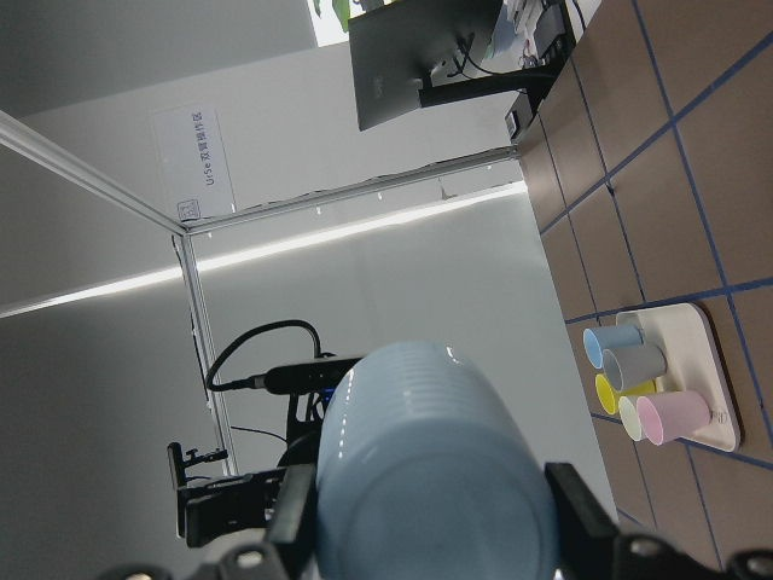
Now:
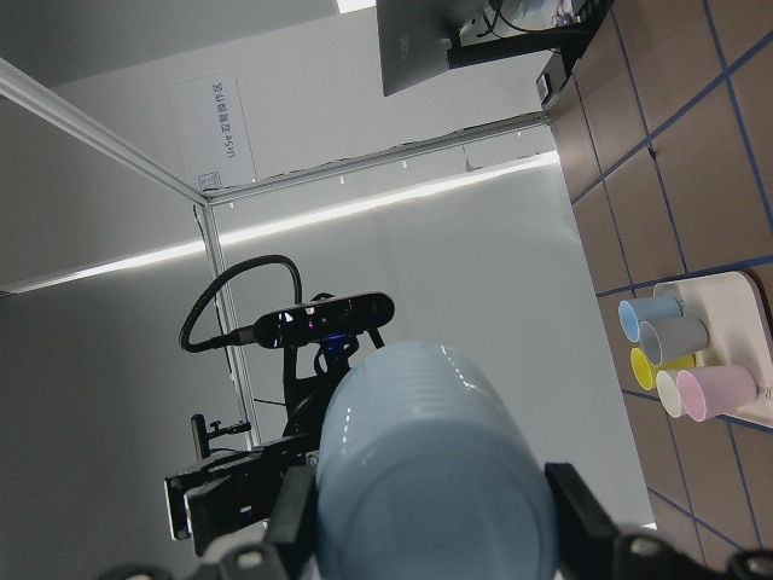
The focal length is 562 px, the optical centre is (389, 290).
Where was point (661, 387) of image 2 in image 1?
[623, 412]
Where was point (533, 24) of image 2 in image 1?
[501, 65]
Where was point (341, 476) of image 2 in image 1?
moved
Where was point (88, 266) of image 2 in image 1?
[64, 293]
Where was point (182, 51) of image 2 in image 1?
[162, 81]
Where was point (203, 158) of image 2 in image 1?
[181, 186]
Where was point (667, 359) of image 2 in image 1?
[628, 385]
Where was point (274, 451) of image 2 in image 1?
moved
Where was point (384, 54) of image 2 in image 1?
[359, 93]
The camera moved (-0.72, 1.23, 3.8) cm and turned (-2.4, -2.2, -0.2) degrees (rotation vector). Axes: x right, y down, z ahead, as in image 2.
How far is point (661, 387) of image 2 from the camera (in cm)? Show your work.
Match in image 1: (623, 412)
Lens distortion: small
Corrected for the turn = (623, 412) rotated by (2.4, 2.2, 0.2) degrees = (646, 390)
Disparity in x = 646 - 661 = -15 px
Pixels from centre = 646 - 389 = 257 px
Depth = (focal length * move right - pixels from centre * move ahead) / disparity = (562 * (-0.72) - 257 * 3.8) / (-15) = (-404.64 - 976.6) / (-15) = -1381.24 / (-15) = 92.1 cm
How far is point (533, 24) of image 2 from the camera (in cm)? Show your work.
Match in image 1: (501, 65)
Lens distortion: small
Corrected for the turn = (501, 65) rotated by (2.4, 2.2, 0.2) degrees = (527, 36)
Disparity in y = 36 - 24 = 12 px
Pixels from centre = 36 - 290 = -254 px
Depth = (focal length * move down - pixels from centre * move ahead) / disparity = (562 * 1.23 - (-254) * 3.8) / 12 = (691.26 - (-965.2)) / 12 = 1656.46 / 12 = 138.0 cm
